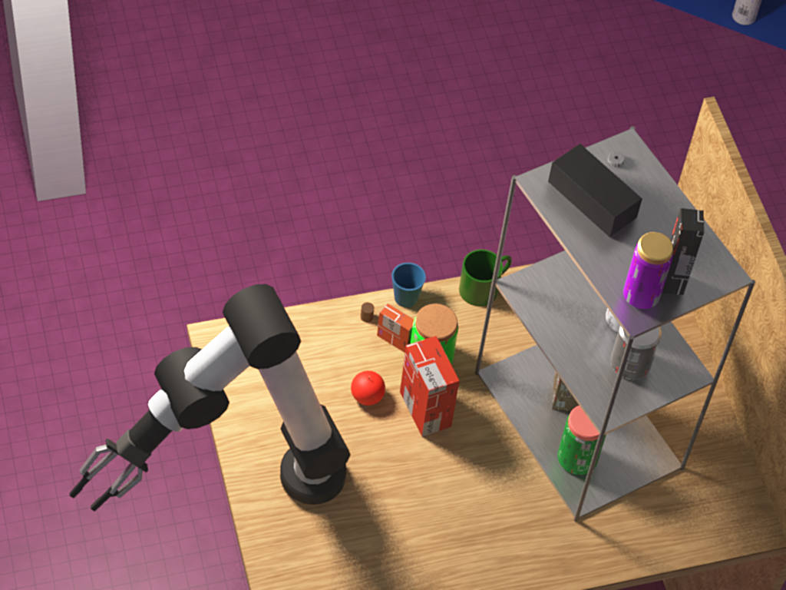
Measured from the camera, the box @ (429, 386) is 3.71 meters away.
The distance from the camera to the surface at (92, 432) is 4.67 meters.
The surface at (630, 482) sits 3.81 meters from the camera.
